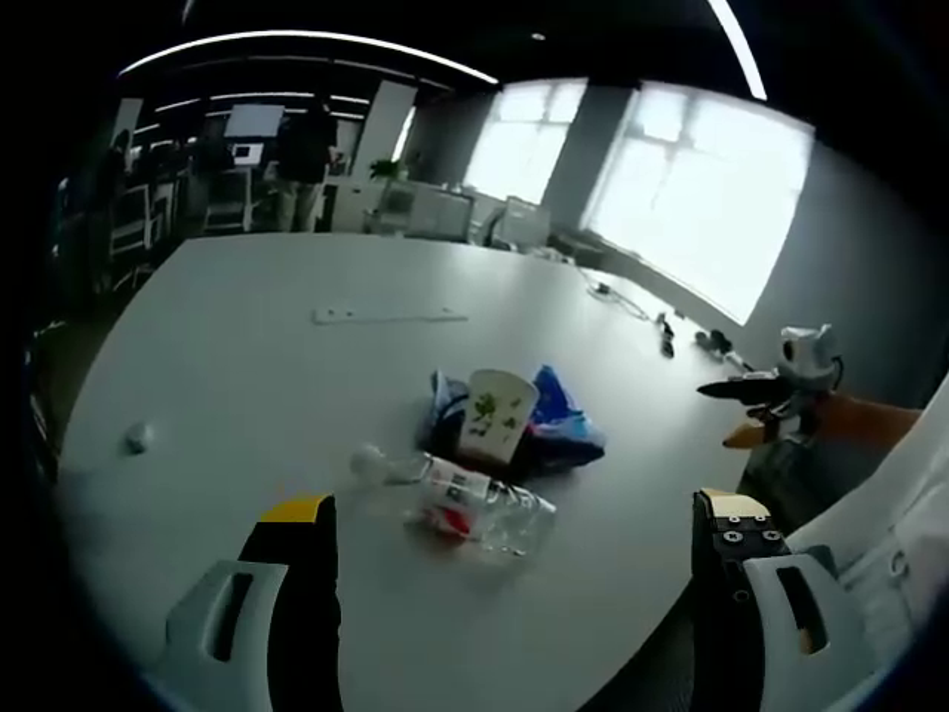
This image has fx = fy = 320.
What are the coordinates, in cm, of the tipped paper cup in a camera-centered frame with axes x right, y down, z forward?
(-1.1, 5.0, 28.9)
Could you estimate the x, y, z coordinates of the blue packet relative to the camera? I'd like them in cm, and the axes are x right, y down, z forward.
(6.4, 6.3, 34.0)
